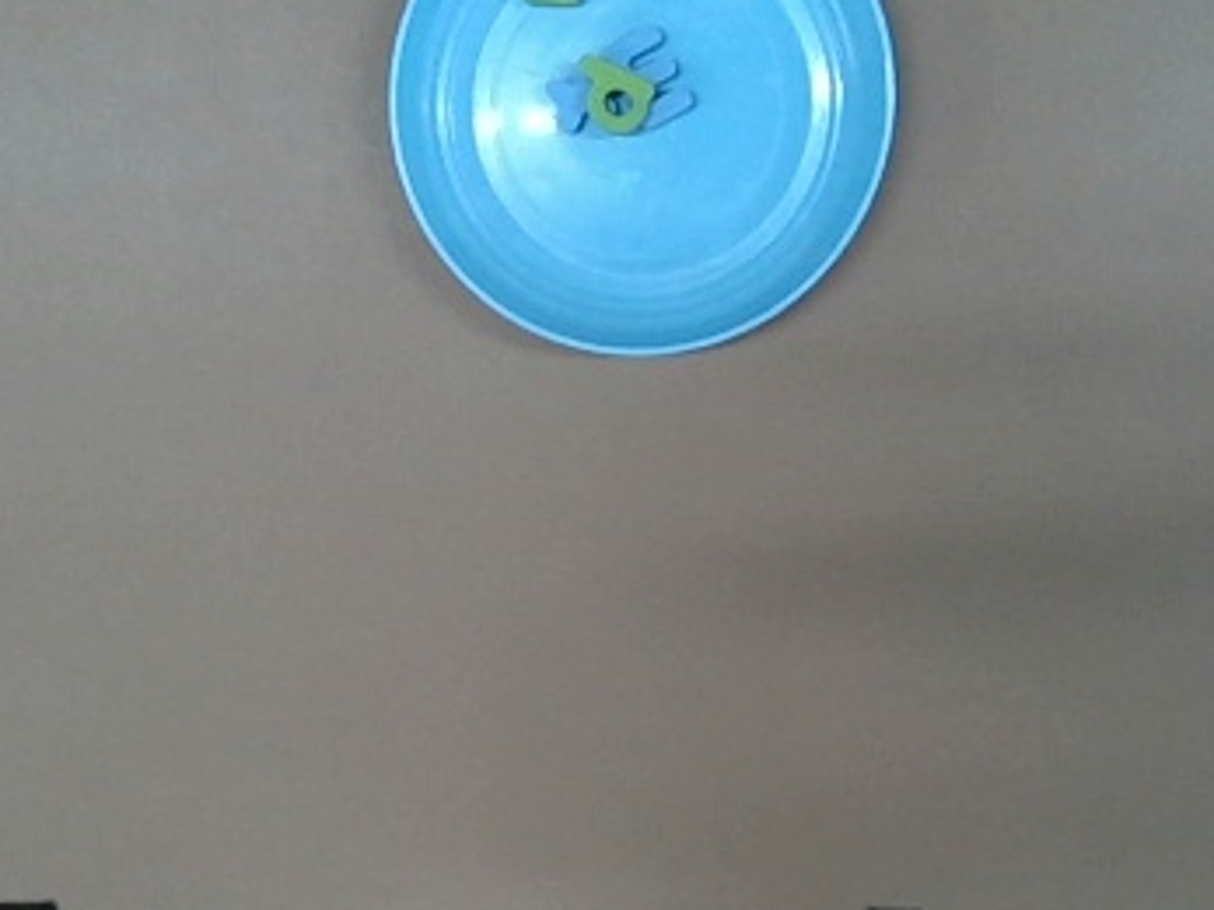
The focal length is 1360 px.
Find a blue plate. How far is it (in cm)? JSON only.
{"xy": [641, 92], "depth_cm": 54.1}
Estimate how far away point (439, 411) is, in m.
0.586
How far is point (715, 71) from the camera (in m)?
0.548
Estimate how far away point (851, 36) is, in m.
0.531
